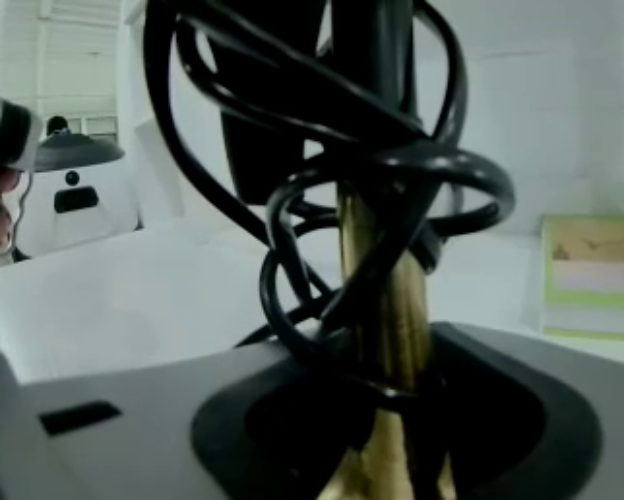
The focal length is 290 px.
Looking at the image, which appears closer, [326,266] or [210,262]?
[326,266]

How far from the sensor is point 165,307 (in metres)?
0.334

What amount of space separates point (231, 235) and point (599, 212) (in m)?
0.600

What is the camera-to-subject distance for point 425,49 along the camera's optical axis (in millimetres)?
372

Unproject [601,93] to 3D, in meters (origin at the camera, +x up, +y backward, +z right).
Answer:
(0.190, -0.224, 0.374)

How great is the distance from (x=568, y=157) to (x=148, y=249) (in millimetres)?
721

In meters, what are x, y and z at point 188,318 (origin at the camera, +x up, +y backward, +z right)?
(-0.071, -0.306, -0.125)

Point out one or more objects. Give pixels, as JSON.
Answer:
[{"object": "black cord", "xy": [262, 57]}]

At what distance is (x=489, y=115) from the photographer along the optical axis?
1.130ft

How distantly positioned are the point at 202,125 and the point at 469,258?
0.488 m

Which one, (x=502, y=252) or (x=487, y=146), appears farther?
(x=487, y=146)

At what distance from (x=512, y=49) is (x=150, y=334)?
0.565 meters

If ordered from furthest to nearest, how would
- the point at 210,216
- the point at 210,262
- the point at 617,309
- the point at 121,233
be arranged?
1. the point at 121,233
2. the point at 210,216
3. the point at 210,262
4. the point at 617,309

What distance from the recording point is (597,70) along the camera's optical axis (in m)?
0.215

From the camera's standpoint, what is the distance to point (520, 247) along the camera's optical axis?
31.9cm

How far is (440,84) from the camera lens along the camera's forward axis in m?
0.376

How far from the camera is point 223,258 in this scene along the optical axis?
45.6cm

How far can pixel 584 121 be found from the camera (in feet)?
0.835
